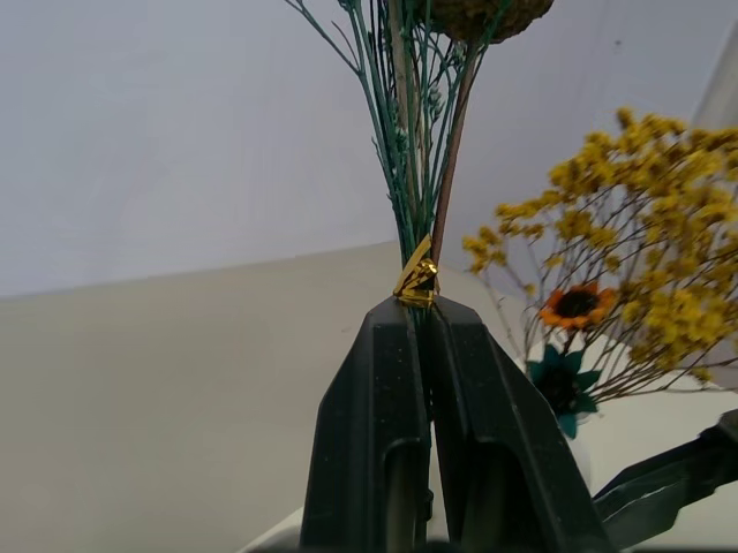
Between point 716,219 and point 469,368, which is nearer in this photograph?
point 469,368

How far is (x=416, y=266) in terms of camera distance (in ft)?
0.316

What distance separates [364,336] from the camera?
7.6 cm

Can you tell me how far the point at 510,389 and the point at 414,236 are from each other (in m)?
0.045

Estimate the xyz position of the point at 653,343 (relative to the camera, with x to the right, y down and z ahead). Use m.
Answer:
(0.114, 0.027, 0.183)

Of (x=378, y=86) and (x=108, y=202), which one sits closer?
(x=378, y=86)

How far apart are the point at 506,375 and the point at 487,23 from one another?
7.9 cm

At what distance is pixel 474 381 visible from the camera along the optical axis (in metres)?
0.067

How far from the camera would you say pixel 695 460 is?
0.166m

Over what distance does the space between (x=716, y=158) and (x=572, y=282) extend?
81mm

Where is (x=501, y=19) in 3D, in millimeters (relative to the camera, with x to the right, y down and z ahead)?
(28, -57, 99)

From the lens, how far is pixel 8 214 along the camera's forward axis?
433 millimetres

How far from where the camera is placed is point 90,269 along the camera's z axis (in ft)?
1.669

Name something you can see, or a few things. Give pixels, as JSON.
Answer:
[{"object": "small gold band", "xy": [415, 279]}]

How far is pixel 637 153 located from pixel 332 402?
0.605 ft

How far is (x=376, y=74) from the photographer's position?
0.096m

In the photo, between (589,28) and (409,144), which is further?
(589,28)

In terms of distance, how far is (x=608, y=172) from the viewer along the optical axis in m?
0.200
